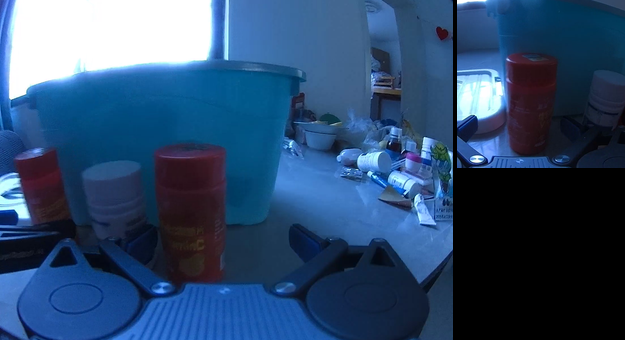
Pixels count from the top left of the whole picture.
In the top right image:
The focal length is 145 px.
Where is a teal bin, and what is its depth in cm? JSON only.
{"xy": [579, 45], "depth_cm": 16.4}
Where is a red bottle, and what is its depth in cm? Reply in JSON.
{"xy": [531, 103], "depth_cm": 12.8}
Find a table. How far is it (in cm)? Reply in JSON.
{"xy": [491, 139], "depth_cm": 17.8}
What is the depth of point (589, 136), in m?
0.083
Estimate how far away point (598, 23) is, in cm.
15.0
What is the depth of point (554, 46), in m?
0.164
